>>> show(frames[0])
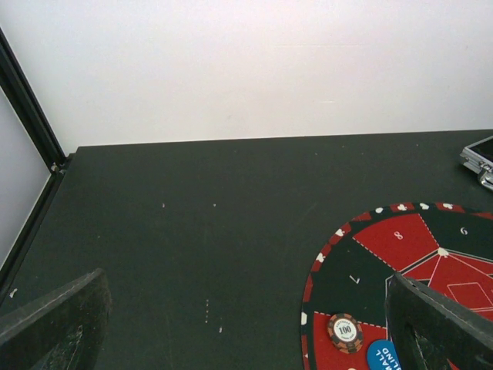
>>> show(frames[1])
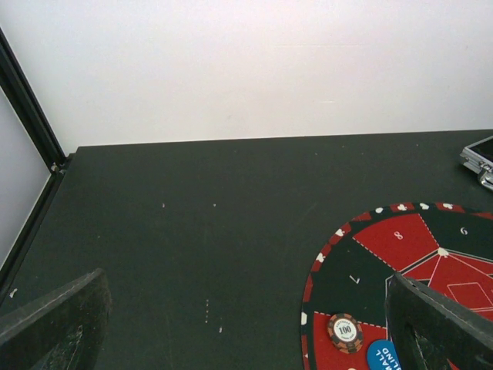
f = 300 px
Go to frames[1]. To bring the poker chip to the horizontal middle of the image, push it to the left.
